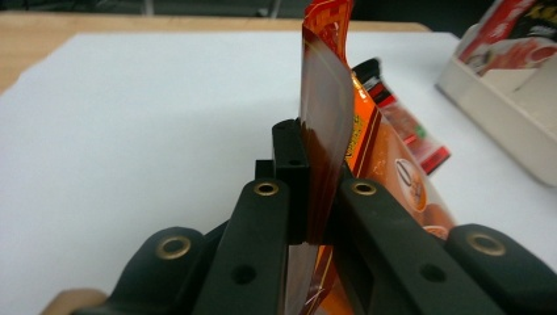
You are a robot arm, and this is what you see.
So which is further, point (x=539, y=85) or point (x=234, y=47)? Point (x=539, y=85)
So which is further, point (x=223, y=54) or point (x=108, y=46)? Point (x=223, y=54)
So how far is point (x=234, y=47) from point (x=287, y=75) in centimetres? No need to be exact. 8 cm
